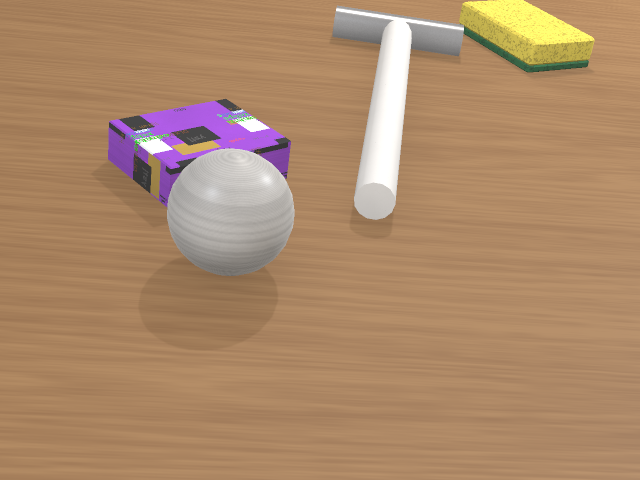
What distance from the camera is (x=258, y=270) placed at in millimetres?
569

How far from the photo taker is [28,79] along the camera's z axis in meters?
0.753

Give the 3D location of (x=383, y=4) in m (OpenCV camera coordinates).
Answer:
(0.061, -0.226, 1.009)

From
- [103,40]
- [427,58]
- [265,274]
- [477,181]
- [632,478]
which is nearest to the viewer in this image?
[632,478]

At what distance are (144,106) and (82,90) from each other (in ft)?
0.160

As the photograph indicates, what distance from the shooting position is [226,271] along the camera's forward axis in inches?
21.26

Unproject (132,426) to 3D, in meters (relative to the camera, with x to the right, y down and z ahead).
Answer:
(-0.080, 0.080, 0.449)

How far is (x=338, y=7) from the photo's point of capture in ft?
2.947

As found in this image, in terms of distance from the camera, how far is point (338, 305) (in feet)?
1.803

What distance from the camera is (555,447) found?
1.548 ft

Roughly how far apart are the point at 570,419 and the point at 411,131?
0.315 meters

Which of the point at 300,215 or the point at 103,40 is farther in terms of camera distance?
the point at 103,40

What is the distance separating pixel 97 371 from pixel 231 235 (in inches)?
3.74

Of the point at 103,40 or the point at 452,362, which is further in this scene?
the point at 103,40

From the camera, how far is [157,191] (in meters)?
0.620

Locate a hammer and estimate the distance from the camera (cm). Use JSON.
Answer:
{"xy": [389, 94], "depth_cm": 74.4}

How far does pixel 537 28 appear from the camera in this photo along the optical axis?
0.914 meters

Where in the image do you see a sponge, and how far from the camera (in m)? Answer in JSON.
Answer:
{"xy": [526, 35], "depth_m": 0.893}

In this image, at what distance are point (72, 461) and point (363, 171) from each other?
0.283 m
